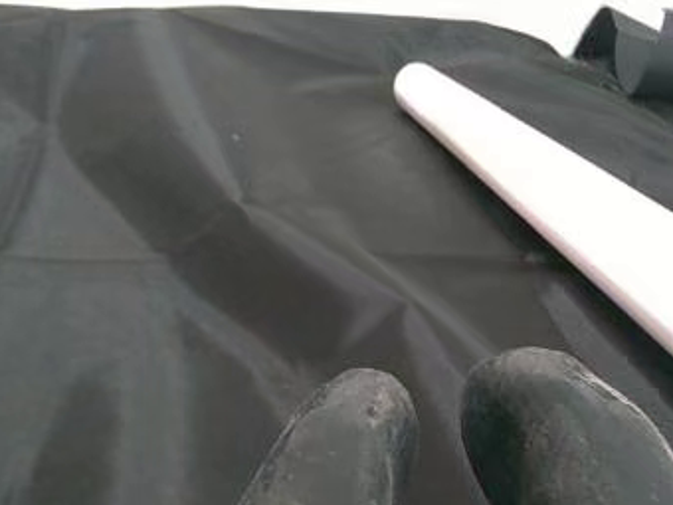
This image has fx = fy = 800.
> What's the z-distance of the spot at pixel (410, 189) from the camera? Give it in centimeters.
30.9
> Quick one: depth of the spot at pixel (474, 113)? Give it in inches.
13.2
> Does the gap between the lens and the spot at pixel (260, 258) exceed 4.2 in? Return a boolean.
true
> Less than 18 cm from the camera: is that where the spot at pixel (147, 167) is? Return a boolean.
false
